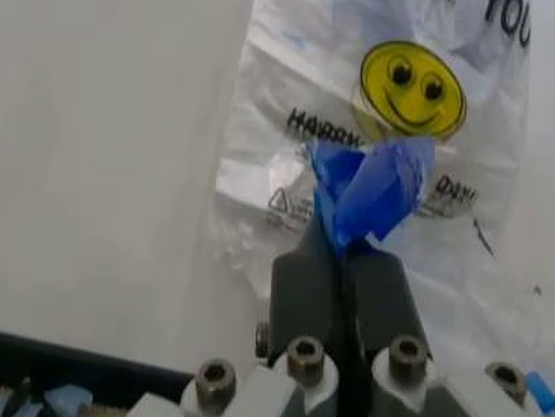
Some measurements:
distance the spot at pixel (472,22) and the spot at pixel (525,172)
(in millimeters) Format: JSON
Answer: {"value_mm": 202}
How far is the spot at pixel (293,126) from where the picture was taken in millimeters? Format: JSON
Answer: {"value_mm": 418}
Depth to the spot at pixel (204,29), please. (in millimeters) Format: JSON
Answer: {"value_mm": 417}
